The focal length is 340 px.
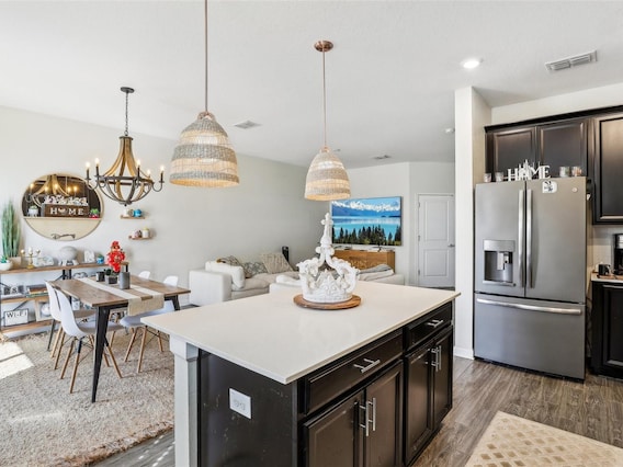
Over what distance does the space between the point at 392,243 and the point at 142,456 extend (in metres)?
6.39

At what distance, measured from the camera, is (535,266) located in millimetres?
3061

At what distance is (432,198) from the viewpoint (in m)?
7.53

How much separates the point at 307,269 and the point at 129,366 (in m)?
2.38

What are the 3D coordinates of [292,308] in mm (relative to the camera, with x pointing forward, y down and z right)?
(2033, 446, -111)

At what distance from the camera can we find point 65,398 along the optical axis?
2.72 metres

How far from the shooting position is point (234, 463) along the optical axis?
142cm

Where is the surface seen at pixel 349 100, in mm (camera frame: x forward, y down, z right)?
(3843, -1506, 433)

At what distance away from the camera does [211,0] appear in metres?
2.18

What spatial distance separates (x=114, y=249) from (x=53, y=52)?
185 centimetres

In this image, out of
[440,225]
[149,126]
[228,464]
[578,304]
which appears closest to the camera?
[228,464]

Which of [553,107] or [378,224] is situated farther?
[378,224]

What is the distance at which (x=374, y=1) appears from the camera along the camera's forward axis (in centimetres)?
213

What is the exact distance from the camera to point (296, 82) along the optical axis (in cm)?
337

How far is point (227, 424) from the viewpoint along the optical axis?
1.44 metres

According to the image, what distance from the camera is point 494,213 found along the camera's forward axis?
128 inches

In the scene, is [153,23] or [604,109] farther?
[604,109]

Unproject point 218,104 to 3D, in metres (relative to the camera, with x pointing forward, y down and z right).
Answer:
(4.00, -1.49, -1.07)

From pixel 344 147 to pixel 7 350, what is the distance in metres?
5.32

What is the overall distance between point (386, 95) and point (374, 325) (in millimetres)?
2879

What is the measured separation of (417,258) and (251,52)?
19.2 ft

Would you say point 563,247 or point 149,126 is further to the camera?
point 149,126

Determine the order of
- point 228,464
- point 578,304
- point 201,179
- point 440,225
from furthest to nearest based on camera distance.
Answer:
point 440,225 → point 578,304 → point 201,179 → point 228,464
